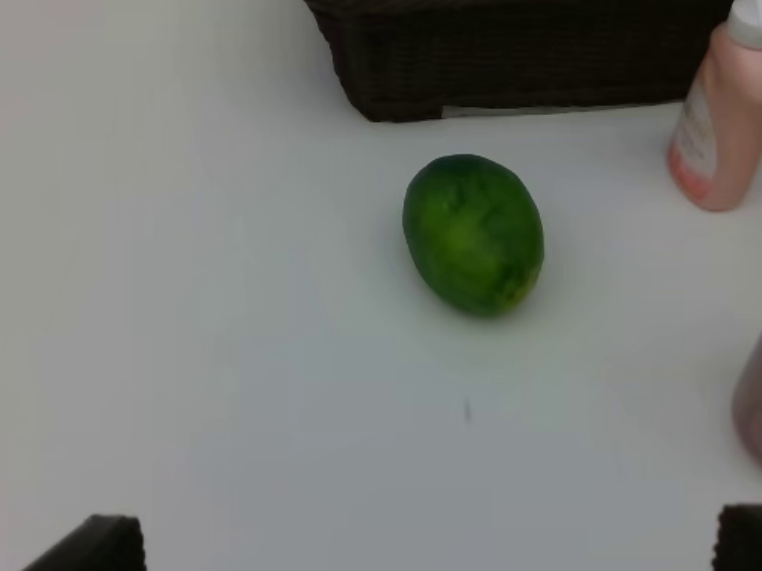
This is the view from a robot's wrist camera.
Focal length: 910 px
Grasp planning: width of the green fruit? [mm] 64mm.
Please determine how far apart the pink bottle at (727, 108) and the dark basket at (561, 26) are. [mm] 96mm.
